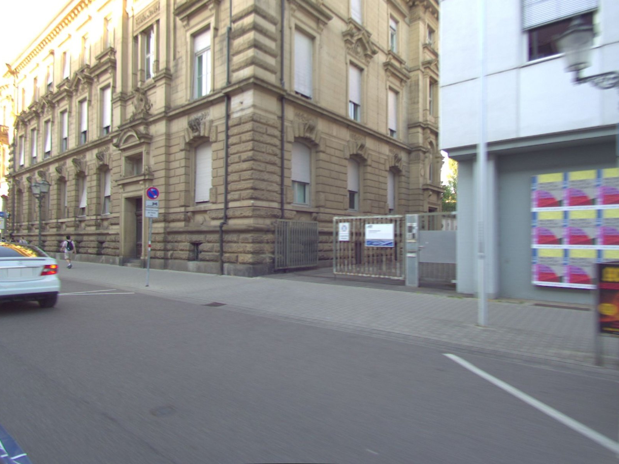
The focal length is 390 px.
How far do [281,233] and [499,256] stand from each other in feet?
27.4

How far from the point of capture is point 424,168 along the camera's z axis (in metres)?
26.1

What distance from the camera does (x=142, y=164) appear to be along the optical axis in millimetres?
19284

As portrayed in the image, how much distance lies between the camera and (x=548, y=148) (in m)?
9.21

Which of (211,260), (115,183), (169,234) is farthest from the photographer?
(115,183)

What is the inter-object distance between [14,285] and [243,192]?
358 inches

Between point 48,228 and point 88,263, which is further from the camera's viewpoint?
point 48,228

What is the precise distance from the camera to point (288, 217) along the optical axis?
16.3 m

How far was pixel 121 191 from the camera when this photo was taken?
2065 centimetres

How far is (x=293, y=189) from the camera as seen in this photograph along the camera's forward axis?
54.3 ft

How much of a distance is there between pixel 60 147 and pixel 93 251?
10.4 meters

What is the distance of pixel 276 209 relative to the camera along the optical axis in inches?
608

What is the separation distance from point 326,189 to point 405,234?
738cm

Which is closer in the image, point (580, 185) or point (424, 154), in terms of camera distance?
point (580, 185)

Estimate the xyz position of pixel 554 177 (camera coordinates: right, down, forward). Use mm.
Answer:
(5569, -1211, 9008)

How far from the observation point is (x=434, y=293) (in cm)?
1040

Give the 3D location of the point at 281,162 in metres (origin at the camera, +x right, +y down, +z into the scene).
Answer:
(-1.18, -2.80, 16.03)

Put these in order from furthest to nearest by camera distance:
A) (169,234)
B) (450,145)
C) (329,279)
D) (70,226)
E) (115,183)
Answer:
(70,226), (115,183), (169,234), (329,279), (450,145)

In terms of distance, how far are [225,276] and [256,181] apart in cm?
381

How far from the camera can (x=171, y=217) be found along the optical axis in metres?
18.1

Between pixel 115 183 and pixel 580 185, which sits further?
pixel 115 183

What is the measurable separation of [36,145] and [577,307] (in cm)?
3902

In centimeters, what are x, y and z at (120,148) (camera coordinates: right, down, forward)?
(-1021, -440, 2042)
